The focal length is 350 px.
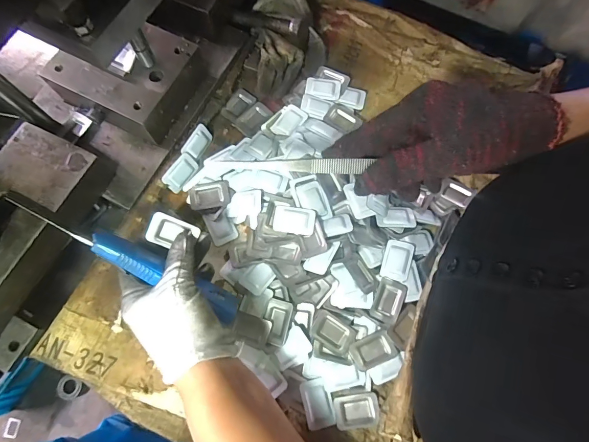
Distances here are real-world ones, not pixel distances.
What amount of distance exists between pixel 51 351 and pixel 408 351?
315 mm

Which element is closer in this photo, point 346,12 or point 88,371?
point 88,371

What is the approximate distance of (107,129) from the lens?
1.201 feet

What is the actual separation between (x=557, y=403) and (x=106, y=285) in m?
0.348

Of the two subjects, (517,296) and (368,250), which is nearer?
(517,296)

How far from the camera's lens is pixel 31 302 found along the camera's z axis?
0.351 m

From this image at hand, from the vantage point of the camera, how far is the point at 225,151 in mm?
380

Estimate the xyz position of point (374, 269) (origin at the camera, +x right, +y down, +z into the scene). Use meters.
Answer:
(0.079, 0.048, 0.347)

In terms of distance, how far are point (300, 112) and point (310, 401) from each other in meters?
0.294

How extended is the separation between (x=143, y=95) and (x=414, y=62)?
0.311 m

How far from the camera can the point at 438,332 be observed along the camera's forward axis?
252 millimetres

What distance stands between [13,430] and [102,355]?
1.083 meters

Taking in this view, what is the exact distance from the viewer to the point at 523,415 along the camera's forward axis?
185mm

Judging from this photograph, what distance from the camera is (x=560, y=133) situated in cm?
26.8

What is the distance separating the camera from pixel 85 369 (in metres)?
0.311

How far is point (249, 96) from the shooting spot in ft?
1.326

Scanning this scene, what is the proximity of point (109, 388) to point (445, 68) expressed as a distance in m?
0.491

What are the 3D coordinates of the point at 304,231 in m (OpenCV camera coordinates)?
(0.010, 0.011, 0.342)

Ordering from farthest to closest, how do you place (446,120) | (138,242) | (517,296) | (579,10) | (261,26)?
(579,10) → (261,26) → (138,242) → (446,120) → (517,296)

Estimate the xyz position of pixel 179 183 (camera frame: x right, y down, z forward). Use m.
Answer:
(-0.121, -0.039, 0.365)

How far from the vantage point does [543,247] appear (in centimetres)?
22.1

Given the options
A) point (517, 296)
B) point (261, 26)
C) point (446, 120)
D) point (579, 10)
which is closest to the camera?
point (517, 296)

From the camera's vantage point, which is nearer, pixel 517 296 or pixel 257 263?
pixel 517 296
